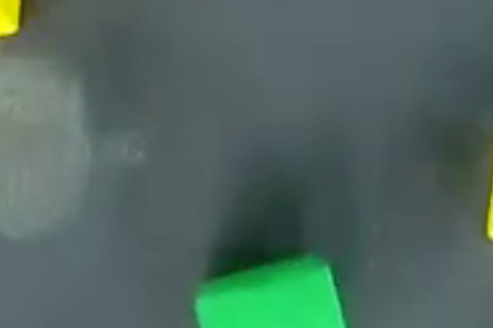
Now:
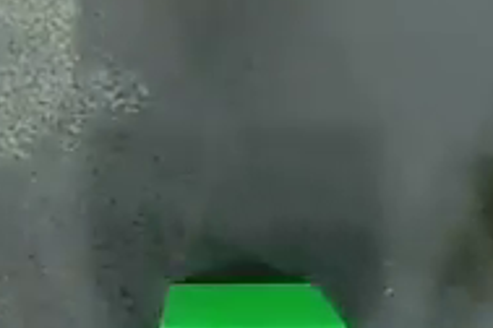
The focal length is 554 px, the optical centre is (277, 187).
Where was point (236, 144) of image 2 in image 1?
[225, 165]
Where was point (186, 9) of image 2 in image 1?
[162, 76]
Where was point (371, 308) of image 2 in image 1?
[362, 265]
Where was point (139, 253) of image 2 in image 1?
[174, 267]
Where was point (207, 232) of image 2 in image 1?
[221, 237]
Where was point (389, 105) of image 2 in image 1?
[333, 104]
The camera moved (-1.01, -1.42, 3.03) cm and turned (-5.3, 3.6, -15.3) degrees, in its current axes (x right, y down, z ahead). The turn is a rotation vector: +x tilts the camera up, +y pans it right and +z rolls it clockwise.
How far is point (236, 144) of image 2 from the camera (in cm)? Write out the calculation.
In image 1: (225, 165)
Lens distortion: small
Without the rotation = (225, 165) rotated by (5.3, -3.6, 15.3) degrees = (204, 96)
Parallax in y = 96 − 144 = -48 px
Pixels from centre = 96 − 187 = -91 px
Depth = (focal length × move down − pixels from centre × move ahead) ÷ parallax = (554 × (-1.42) − (-91) × 3.03) ÷ (-48) = (-786.68 − (-275.73)) ÷ (-48) = -510.95 ÷ (-48) = 10.6 cm
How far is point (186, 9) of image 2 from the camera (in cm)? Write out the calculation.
In image 1: (162, 76)
Lens distortion: too large to triangulate
Depth ≈ 10.4 cm
